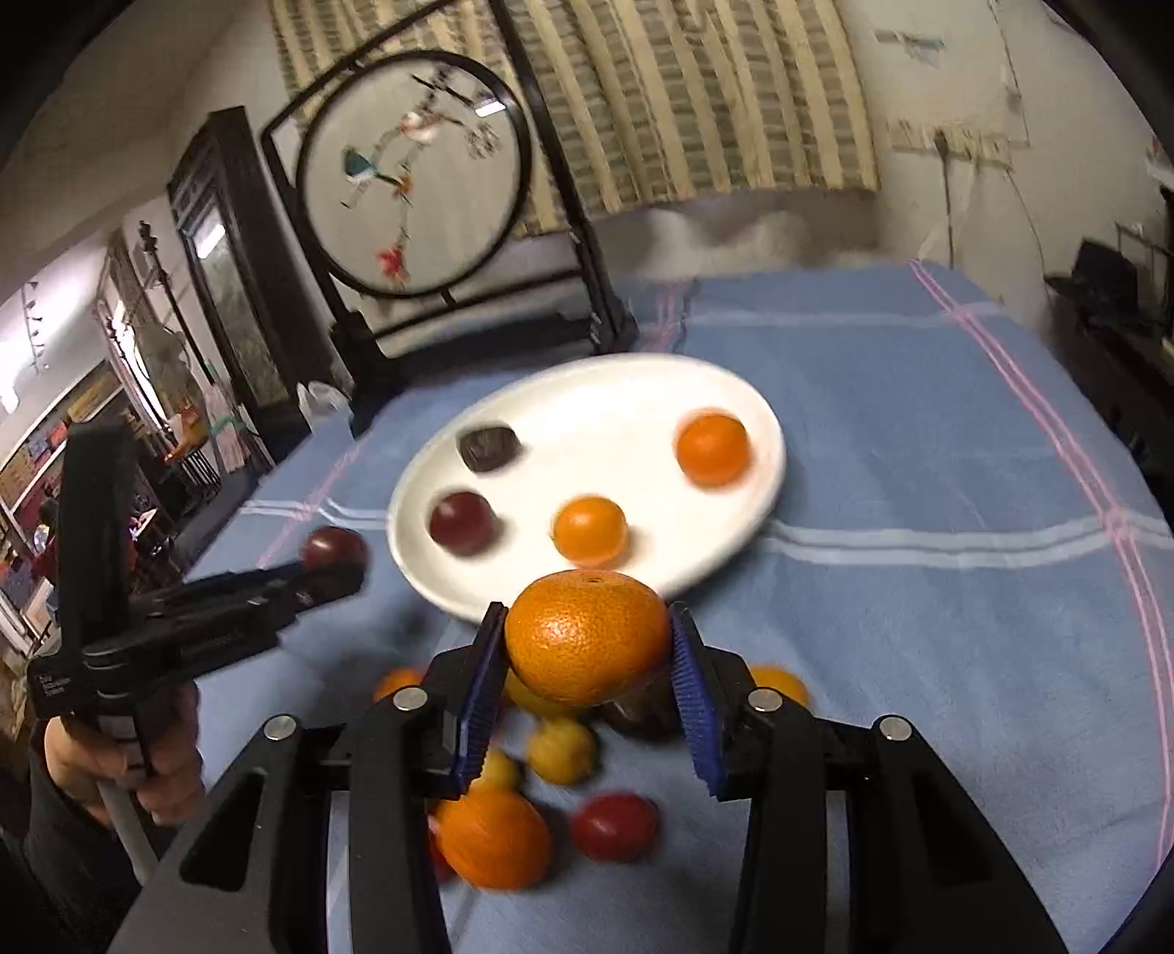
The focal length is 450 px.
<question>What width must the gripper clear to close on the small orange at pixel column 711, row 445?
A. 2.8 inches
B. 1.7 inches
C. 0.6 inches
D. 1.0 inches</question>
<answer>B</answer>
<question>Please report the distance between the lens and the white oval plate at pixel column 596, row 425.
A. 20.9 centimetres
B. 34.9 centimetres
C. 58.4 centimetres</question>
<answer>B</answer>
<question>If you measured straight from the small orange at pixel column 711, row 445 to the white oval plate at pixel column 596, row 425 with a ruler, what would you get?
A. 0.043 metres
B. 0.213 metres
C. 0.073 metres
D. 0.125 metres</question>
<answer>D</answer>
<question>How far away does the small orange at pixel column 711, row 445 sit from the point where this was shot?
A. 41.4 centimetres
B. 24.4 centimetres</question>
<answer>B</answer>
